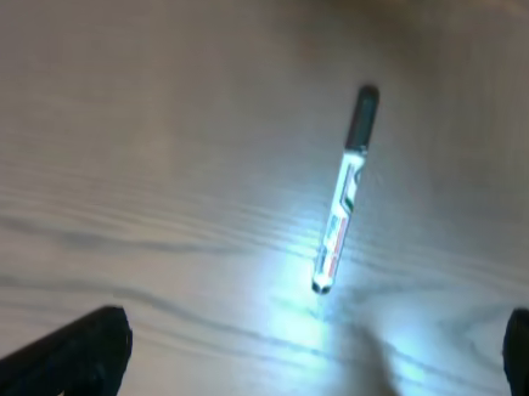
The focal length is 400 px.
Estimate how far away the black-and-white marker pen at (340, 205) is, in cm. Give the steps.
Actual size ≈ 14.4 cm
Opposite edges: (318, 293), (372, 85)
Apparent size = √((372 − 318)² + (293 − 85)²) = 215 px
Depth = focal length × actual size ÷ apparent size = 400 × 14.4 ÷ 215 = 26.8 cm
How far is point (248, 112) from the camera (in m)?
0.26
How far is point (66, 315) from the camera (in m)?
0.31
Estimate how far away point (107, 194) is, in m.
0.29
